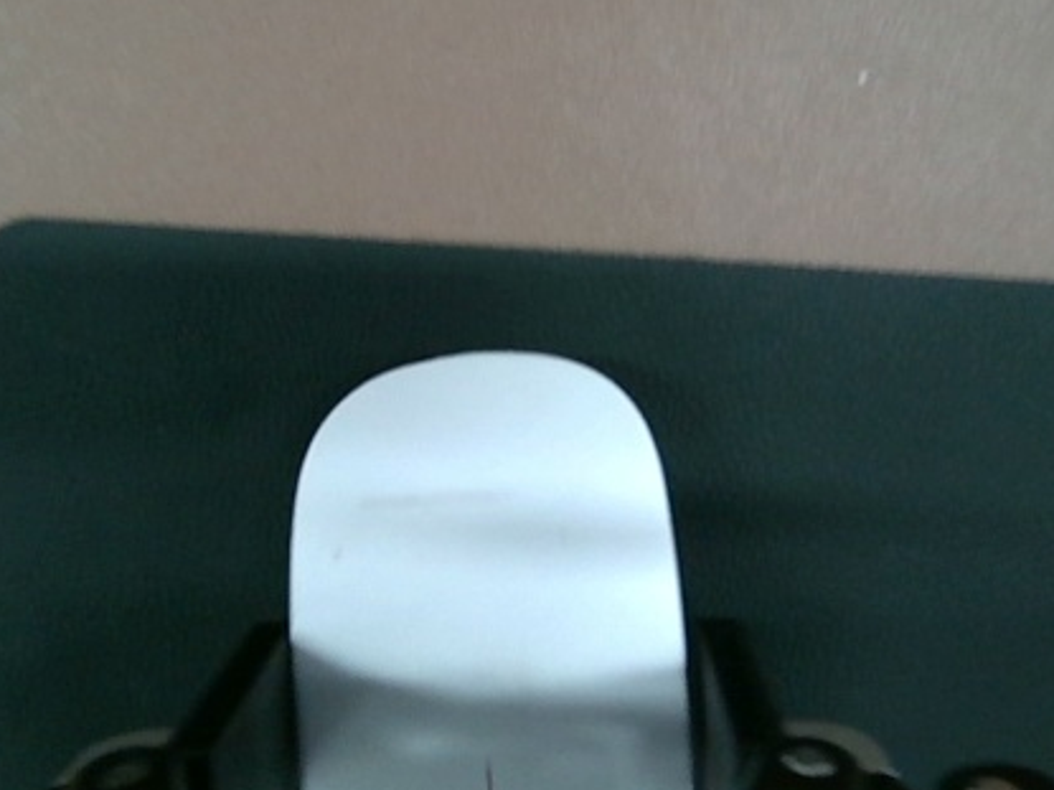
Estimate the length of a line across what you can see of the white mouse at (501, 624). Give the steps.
True size ≈ 5.9 cm
Opposite edges: (289, 639), (685, 612)
Size in pixels = √((685 - 289)² + (639 - 612)²) = 397 px
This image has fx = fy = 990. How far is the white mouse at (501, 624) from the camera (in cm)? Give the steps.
Depth = focal length × true size / size in pixels = 990 × 5.9 / 397 = 14.7 cm
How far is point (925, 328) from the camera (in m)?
0.162
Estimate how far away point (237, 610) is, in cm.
16.6
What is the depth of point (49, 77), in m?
0.155
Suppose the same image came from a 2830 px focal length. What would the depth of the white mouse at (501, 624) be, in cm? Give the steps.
Depth = focal length × true size / size in pixels = 2830 × 5.9 / 397 = 42.1 cm
